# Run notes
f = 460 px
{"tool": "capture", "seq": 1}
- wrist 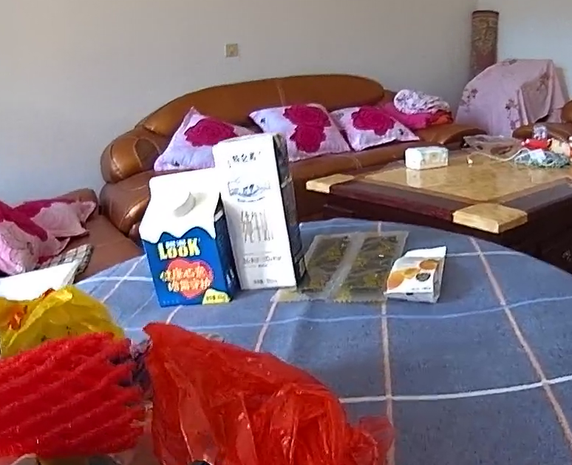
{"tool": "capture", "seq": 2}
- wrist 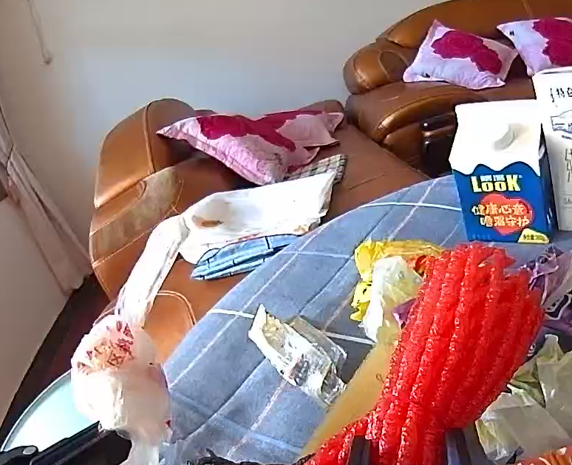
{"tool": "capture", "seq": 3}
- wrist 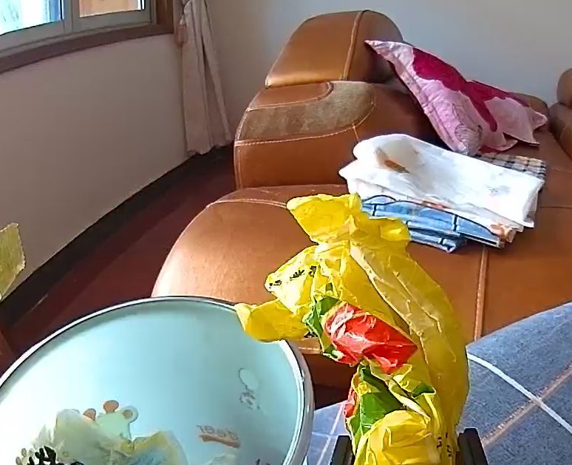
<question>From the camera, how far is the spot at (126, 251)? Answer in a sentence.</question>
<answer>I'd say 1.90m.</answer>
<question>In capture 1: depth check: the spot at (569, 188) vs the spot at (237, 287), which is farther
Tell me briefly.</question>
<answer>The spot at (569, 188), by depth.</answer>
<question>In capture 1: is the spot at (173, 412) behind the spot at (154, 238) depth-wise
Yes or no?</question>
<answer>No</answer>
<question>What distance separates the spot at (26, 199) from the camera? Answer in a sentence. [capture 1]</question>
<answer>I'd estimate 2.38m.</answer>
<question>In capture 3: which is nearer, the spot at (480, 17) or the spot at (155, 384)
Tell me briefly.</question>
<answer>Closer: the spot at (155, 384)</answer>
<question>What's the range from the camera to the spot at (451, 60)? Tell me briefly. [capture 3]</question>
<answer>Around 2.26m.</answer>
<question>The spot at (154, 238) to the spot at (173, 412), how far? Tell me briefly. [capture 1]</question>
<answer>Best guess: 0.25m.</answer>
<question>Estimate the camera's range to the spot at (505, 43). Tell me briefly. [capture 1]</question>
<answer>Around 3.87m.</answer>
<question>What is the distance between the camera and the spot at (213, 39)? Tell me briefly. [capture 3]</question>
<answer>Approximately 2.57m.</answer>
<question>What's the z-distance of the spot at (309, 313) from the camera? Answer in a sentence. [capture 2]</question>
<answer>The camera is 0.35m from the spot at (309, 313).</answer>
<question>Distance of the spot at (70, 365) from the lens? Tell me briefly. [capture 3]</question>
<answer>Around 0.30m.</answer>
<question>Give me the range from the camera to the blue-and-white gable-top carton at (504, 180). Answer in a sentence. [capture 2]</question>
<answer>It's roughly 0.32m from the lens.</answer>
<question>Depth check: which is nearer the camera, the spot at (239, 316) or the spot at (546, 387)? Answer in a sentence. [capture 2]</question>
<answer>The spot at (546, 387) is nearer the lens.</answer>
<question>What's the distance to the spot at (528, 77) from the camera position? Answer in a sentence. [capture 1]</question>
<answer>That's 3.33m.</answer>
